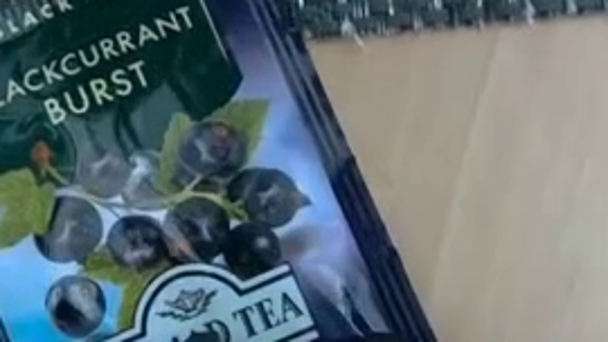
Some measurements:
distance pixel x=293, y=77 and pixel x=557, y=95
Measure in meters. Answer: 0.039 m
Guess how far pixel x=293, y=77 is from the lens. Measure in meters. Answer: 0.112 m
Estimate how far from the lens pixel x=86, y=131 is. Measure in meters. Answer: 0.107 m
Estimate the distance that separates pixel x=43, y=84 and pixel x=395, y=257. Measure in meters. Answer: 0.058 m
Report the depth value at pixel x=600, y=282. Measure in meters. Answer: 0.111 m
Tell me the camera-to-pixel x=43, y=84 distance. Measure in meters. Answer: 0.107 m
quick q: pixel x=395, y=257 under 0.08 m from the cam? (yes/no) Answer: no
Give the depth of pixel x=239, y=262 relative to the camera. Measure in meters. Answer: 0.105 m
